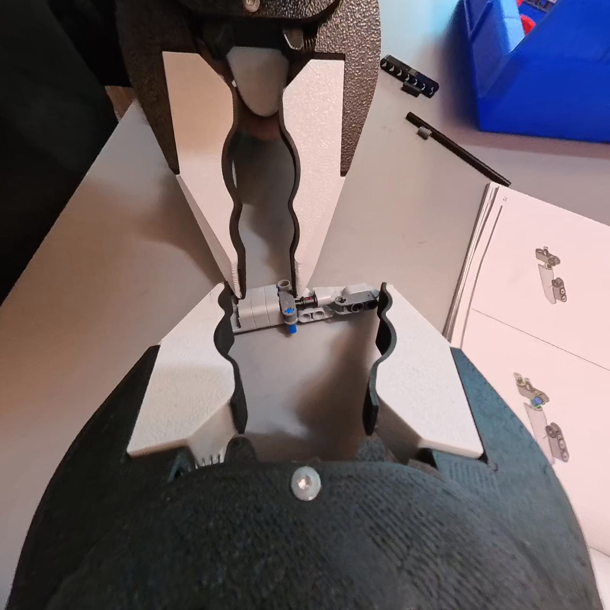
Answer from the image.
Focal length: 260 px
### Is point (334, 59) more in the foreground than point (591, 35)? Format: JSON
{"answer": true}

### dist point (591, 35) to point (540, 355), in metres? Format: JSON
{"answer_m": 0.179}

### What's the 3D distance point (334, 59) to point (354, 137), in metres? Format: JSON
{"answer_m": 0.028}

### distance camera point (354, 137)
Answer in metres. Format: JSON
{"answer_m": 0.110}

